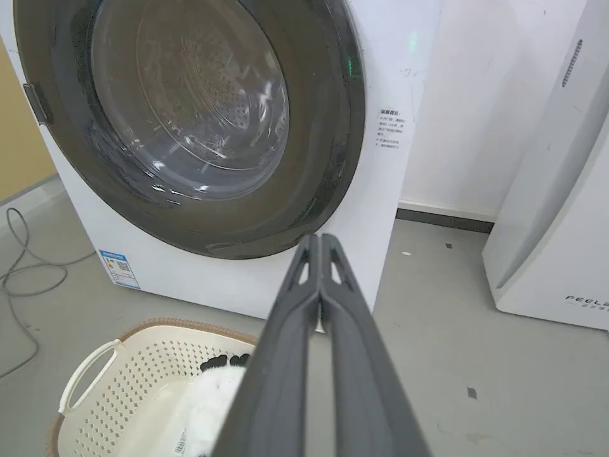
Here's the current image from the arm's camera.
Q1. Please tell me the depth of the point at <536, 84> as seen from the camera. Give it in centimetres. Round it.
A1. Around 70 cm

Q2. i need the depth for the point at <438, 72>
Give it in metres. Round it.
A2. Around 0.75 m

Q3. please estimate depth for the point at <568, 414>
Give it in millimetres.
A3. Around 543 mm

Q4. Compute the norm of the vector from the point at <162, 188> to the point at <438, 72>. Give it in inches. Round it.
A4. Around 27 in

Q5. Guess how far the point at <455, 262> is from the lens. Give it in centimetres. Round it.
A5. Around 87 cm

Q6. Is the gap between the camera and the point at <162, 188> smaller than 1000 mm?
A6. Yes

